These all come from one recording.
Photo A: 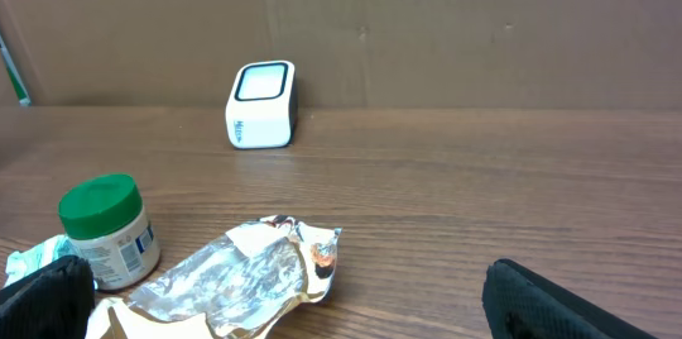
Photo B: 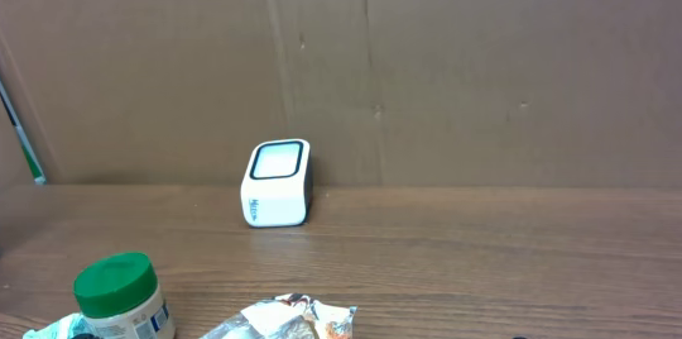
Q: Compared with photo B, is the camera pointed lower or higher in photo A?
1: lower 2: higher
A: 1: lower
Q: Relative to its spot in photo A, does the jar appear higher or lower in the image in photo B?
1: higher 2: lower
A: 2: lower
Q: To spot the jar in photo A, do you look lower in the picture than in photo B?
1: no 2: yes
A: 1: no
